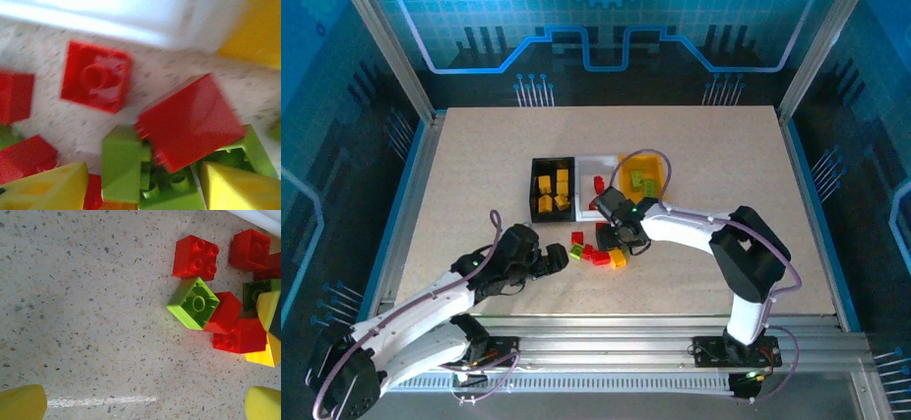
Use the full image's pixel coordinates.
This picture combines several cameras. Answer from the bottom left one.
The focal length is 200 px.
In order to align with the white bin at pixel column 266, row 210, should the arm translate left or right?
Right
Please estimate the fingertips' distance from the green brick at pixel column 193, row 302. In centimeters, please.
9.8 centimeters
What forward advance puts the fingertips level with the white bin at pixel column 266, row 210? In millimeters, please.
137 millimeters
